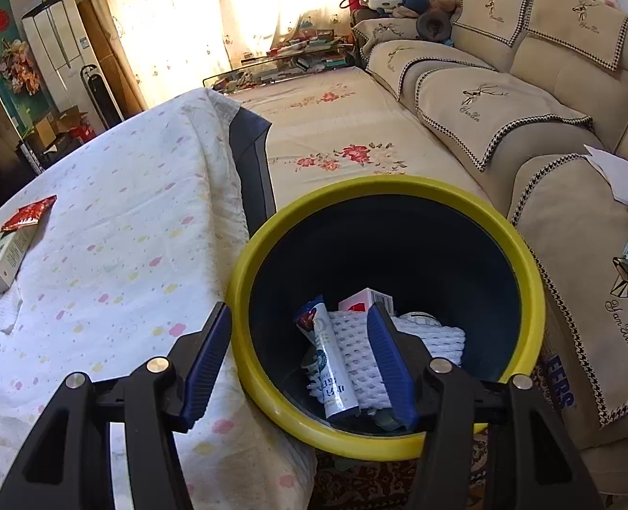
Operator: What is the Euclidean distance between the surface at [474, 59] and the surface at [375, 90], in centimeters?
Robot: about 66.5 cm
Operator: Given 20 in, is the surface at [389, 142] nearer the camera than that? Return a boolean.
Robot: false
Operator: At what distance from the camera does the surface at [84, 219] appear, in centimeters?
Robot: about 23.9 cm
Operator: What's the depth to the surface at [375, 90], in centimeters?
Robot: about 159.3 cm
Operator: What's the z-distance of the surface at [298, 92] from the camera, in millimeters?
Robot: about 1772 mm
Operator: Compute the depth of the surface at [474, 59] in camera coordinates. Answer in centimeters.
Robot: about 115.7 cm
